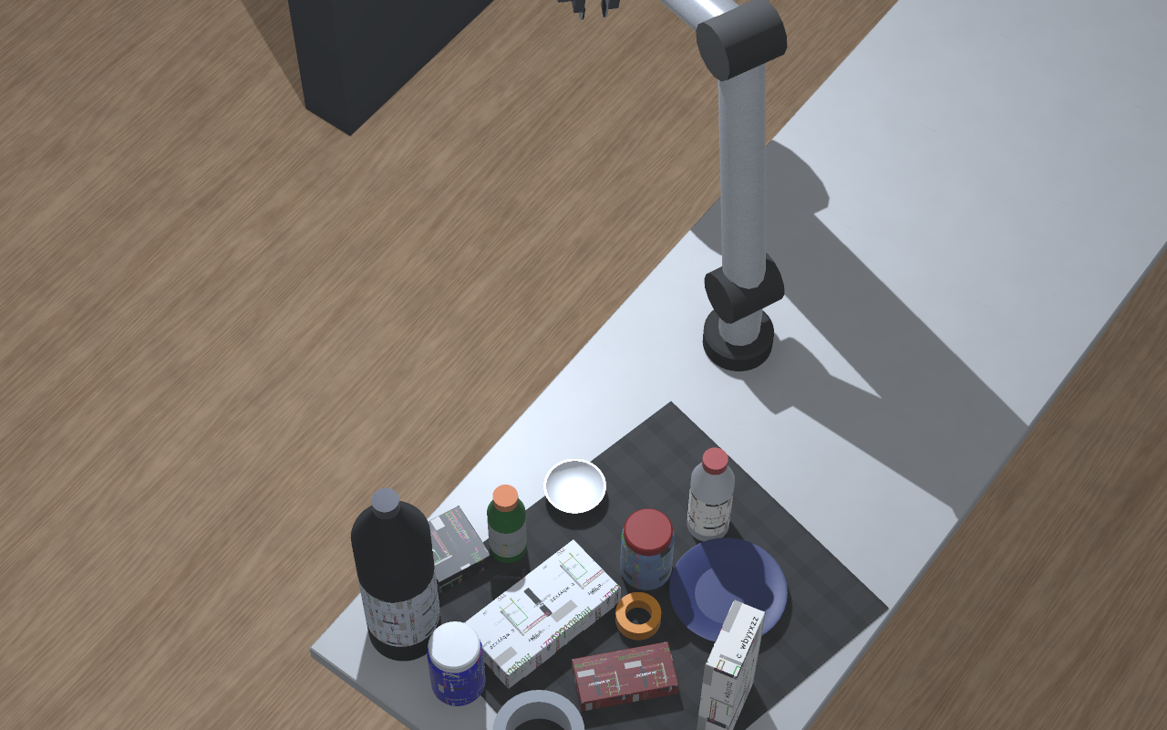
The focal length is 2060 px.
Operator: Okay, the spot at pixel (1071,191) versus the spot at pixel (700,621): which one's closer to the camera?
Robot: the spot at pixel (700,621)
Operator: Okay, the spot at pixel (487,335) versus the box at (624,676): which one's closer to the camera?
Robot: the box at (624,676)
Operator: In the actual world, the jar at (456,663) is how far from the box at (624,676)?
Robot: roughly 0.21 metres
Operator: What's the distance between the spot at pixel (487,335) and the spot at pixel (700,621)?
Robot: roughly 1.15 metres
